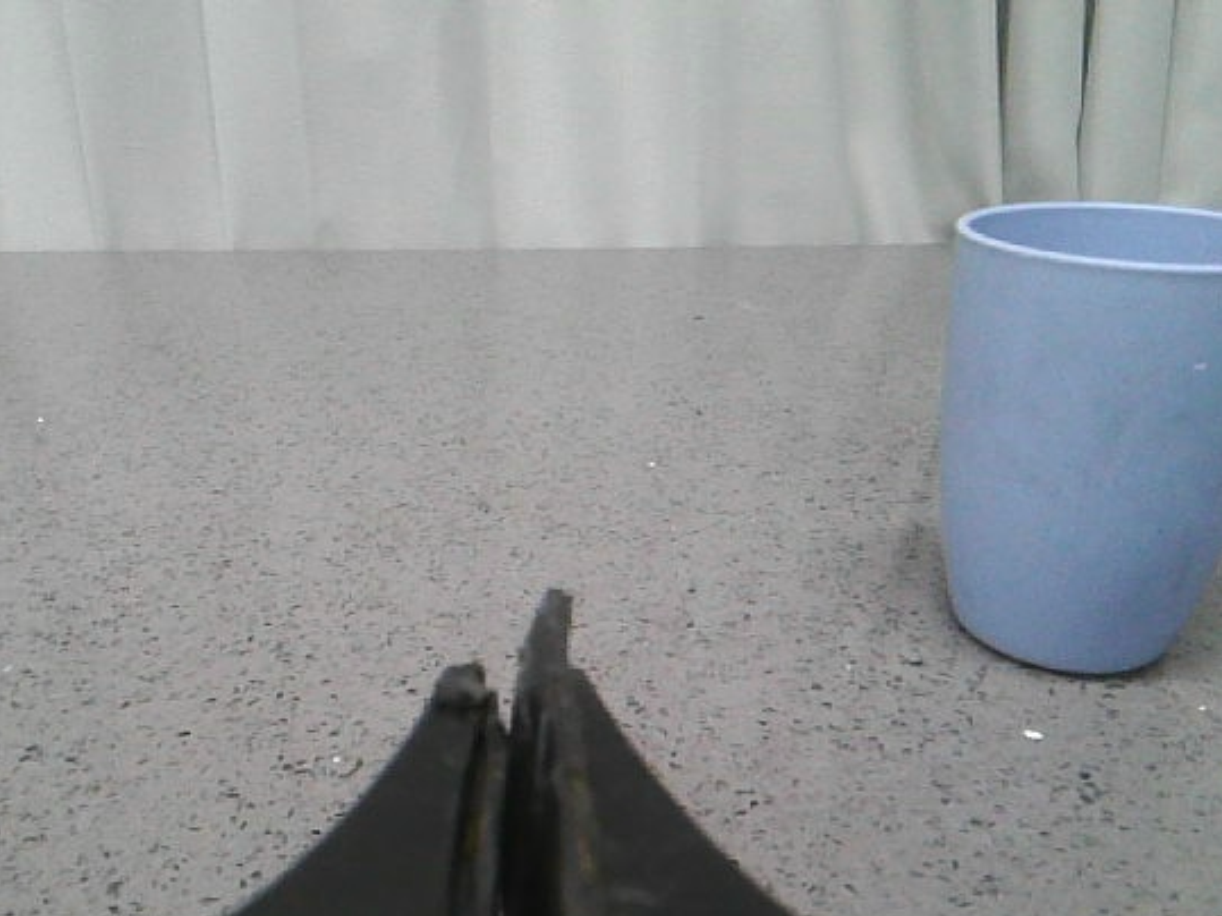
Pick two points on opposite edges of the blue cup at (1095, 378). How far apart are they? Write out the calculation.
Physical size ≈ 12.1 cm
Edges: (1095, 202), (1095, 674)
Apparent size = 674 − 202 = 472 px
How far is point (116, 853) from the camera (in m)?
0.23
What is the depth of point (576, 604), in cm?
31.6
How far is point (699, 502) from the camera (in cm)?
37.9
